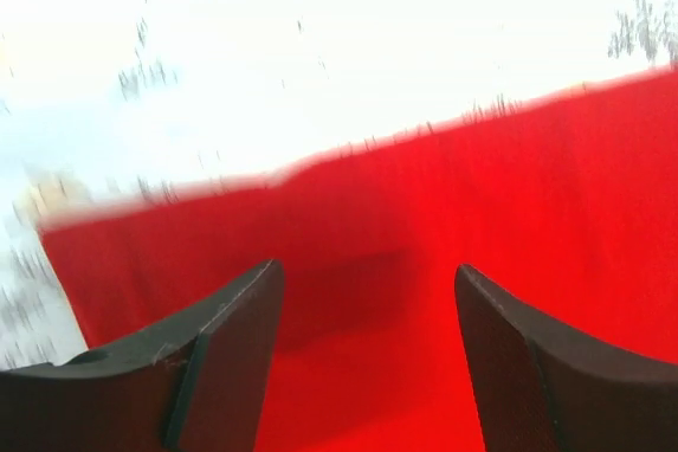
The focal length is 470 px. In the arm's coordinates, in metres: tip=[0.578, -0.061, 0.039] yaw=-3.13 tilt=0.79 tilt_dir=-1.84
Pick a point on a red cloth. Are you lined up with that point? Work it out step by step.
Red cloth: at (606, 205)
Spot straight below the gripper: (354, 262)
Offset right in the image ≈ 0.104 m
Offset up in the image ≈ 0.019 m
Image right, in the arm's axes = (cos(yaw), sin(yaw)) = (cos(-3.13), sin(-3.13)) = (-1.000, -0.012)
Image up, in the arm's axes = (-sin(yaw), cos(yaw)) = (0.012, -1.000)
Move = offset right · image right + offset up · image up = 0.104 · (-1.000, -0.012) + 0.019 · (0.012, -1.000) = (-0.104, -0.020) m
Goal = tip + move = (0.578, -0.061) + (-0.104, -0.020) = (0.474, -0.081) m
Length of the move = √((-0.104)² + (-0.020)²) = 0.106 m
Lined up (within 0.02 m)? 0.106 ≥ 0.02, so no
